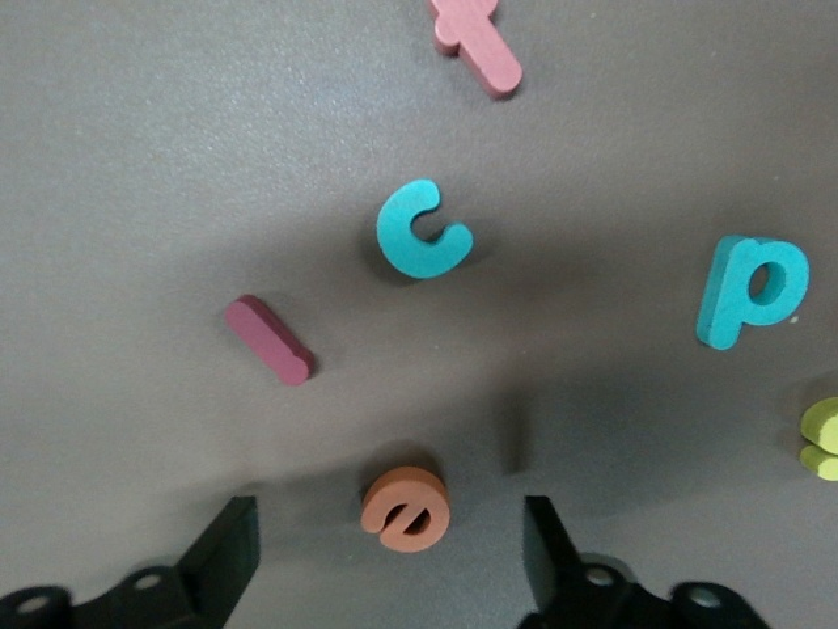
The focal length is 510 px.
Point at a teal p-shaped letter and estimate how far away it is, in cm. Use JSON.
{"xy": [728, 304], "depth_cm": 13.8}
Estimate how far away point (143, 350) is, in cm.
14.1
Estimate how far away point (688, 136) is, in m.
0.133
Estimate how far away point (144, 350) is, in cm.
14.1
